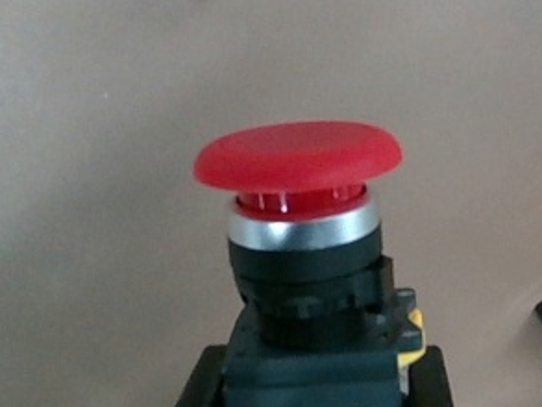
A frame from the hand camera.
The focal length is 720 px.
> camera to the small red-capped push button at (x=298, y=232) distance pls
I need it in mm.
129 millimeters
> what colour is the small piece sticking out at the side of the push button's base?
yellow
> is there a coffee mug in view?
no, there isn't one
> Looking at this photo, is point (x=269, y=276) or point (x=415, y=74) farther from where the picture was taken?
point (x=415, y=74)
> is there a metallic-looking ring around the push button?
yes, there's a silver ring below its cap.
